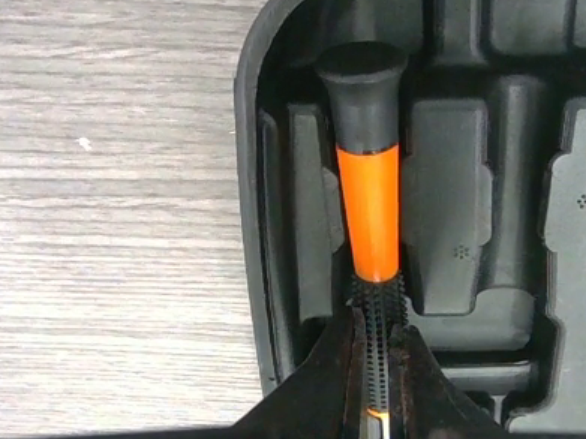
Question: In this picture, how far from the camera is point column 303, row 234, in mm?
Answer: 132

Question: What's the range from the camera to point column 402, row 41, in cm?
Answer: 12.0

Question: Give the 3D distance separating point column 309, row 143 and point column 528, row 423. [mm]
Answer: 96

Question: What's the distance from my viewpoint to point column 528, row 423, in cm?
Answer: 15.8

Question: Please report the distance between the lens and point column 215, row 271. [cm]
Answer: 17.9

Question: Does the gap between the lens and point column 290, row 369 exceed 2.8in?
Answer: Yep.

